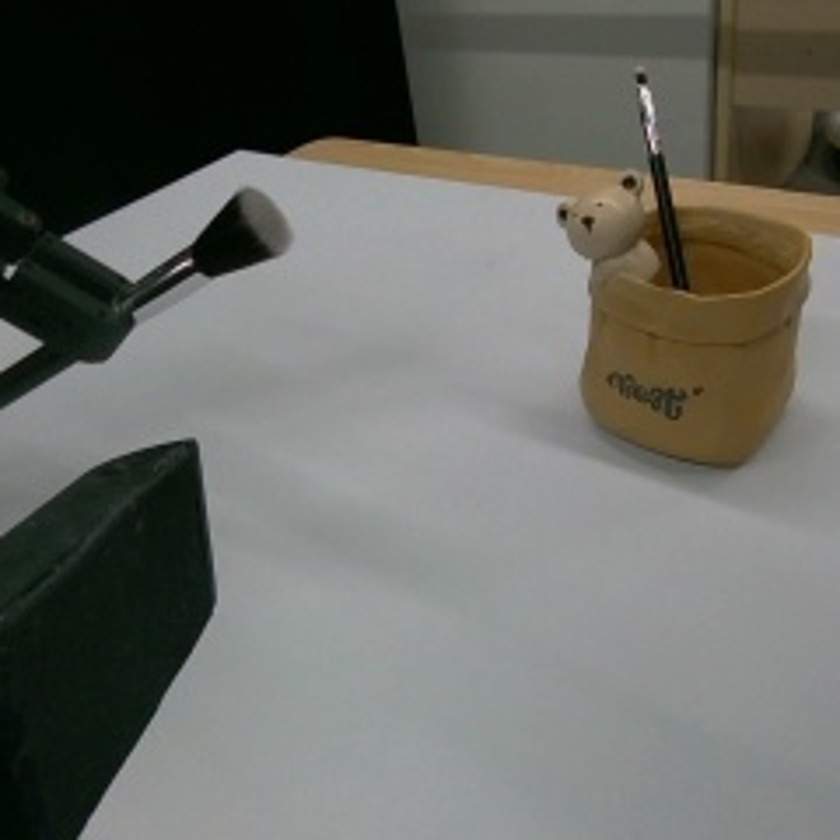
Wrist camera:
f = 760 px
Question: How wide is the tan cup @ column 687, row 362 from the gripper's point of view in inches? A rough figure will do.
Answer: around 3 inches

Question: Compute the depth of the tan cup @ column 687, row 362 in camera coordinates. (Unit: inches) A rough figure will do.
Answer: around 10 inches

